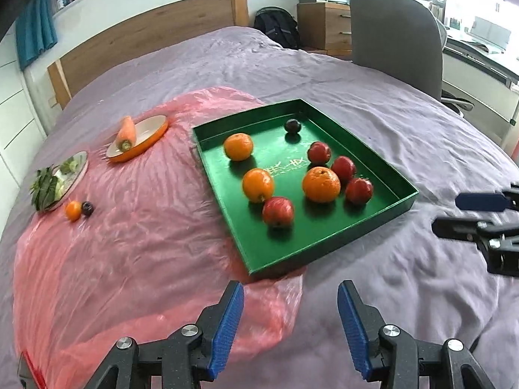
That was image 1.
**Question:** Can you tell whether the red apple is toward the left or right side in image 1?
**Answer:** right

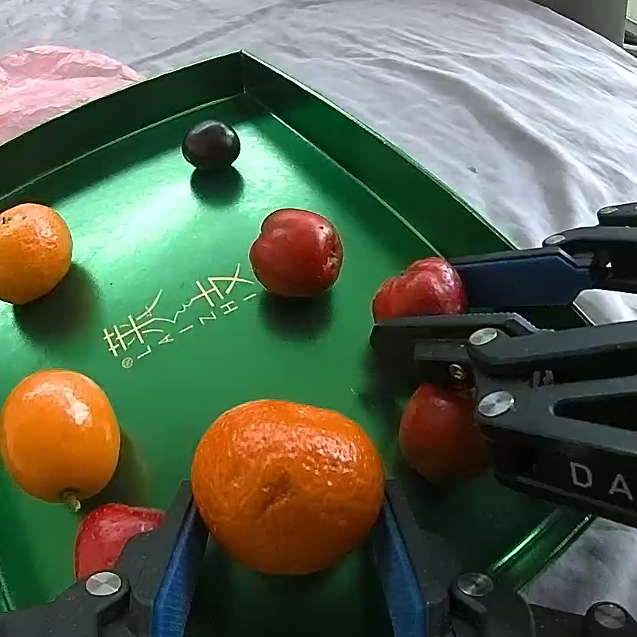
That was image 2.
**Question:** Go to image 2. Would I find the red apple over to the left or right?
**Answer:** right

